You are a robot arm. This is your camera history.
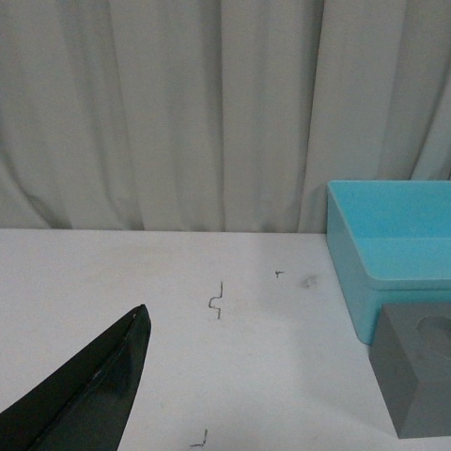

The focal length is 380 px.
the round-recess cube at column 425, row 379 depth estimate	11 inches
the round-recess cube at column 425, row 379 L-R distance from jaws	right: 5 inches
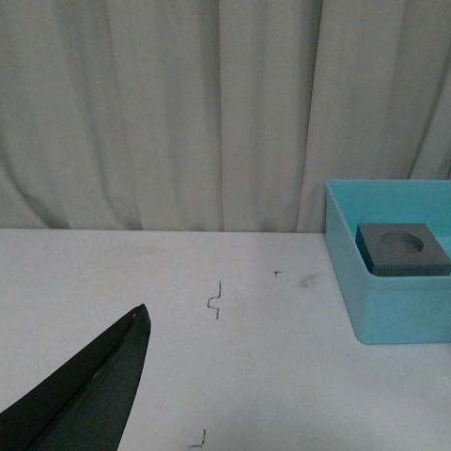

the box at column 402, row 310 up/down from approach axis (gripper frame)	down: 8 inches
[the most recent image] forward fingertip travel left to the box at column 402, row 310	9 inches
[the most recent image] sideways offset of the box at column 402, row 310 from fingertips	right: 5 inches
